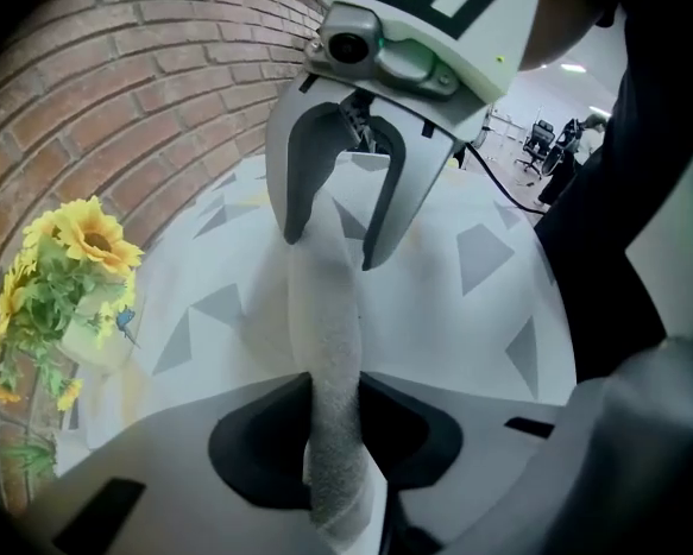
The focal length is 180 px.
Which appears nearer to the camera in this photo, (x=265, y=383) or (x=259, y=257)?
(x=265, y=383)

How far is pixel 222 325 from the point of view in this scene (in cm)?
13.7

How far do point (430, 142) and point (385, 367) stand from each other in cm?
14.2

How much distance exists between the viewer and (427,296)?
5.99 inches

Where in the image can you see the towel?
(327,301)

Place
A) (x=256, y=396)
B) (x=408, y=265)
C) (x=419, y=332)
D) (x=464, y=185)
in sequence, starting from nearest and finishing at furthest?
1. (x=256, y=396)
2. (x=419, y=332)
3. (x=408, y=265)
4. (x=464, y=185)

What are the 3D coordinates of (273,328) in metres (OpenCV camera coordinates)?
(-0.060, 0.042, 0.137)

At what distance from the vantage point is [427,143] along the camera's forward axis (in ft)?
0.252

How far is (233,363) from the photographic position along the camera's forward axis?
11.9 cm

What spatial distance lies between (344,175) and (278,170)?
0.216 m

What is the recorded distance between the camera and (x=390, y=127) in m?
0.078

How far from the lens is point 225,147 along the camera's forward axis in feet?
1.008

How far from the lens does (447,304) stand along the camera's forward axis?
147mm

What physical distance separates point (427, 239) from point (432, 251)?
0.059 ft

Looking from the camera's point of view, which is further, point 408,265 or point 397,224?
point 408,265

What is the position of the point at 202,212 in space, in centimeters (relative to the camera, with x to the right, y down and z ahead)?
(-24.6, -11.7, 24.7)

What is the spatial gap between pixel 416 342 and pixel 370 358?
0.126ft

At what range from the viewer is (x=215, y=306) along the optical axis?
148 mm
